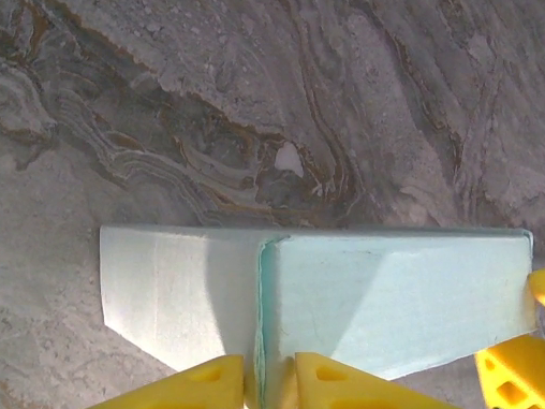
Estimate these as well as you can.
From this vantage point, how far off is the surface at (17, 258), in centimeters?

15 cm

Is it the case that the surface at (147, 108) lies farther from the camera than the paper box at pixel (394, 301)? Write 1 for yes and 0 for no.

1

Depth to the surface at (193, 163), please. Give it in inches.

8 in

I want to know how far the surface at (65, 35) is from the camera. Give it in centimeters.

17 cm

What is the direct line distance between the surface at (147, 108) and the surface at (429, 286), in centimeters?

14 cm

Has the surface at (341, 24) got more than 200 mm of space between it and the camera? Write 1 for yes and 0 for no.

1

